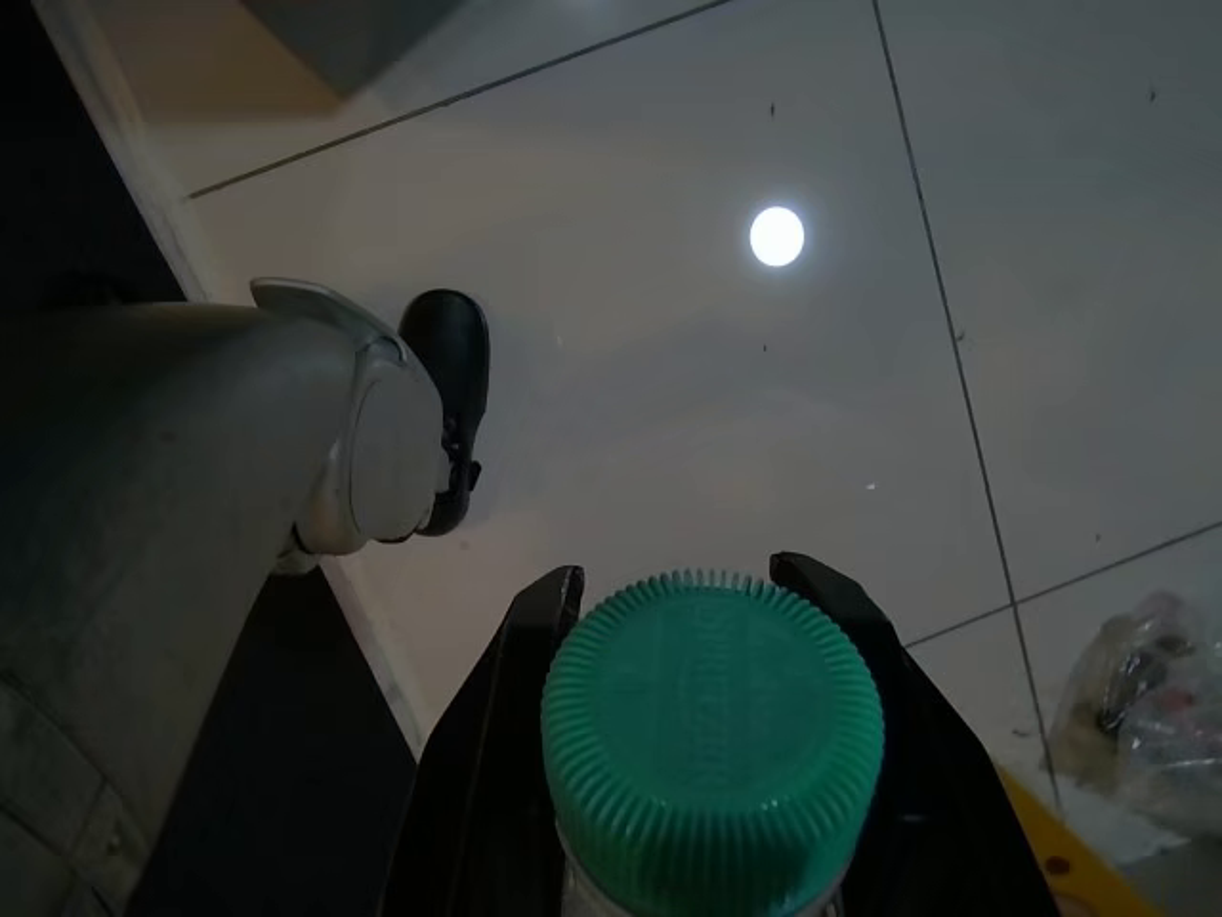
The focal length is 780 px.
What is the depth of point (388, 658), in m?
0.633
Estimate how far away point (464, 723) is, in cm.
7.3
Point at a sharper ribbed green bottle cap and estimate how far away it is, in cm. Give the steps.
Pixel: (715, 715)
Edges: (545, 744), (881, 744)
Apparent size = 881 - 545 = 336 px
True size ≈ 2.9 cm
Distance from the camera = focal length * true size / apparent size = 780 * 2.9 / 336 = 6.7 cm
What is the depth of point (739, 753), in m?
0.063
